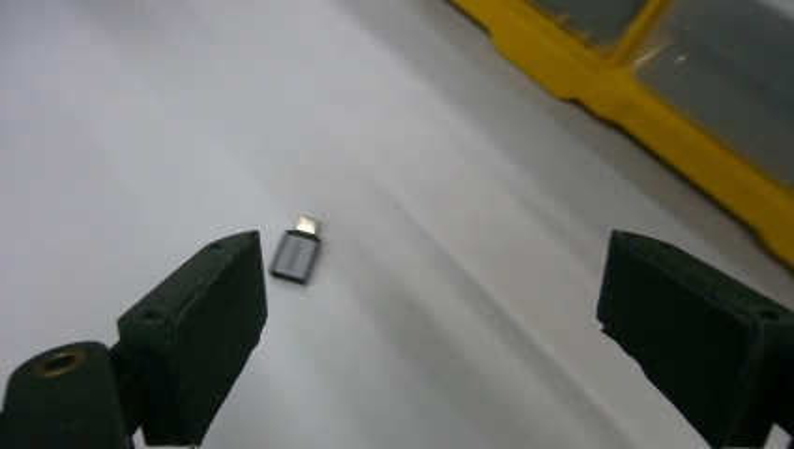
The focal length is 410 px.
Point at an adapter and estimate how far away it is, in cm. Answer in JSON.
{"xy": [294, 253], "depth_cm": 15.4}
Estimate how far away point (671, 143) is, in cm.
18.9
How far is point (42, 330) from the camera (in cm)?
13.3
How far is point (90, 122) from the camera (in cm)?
17.5
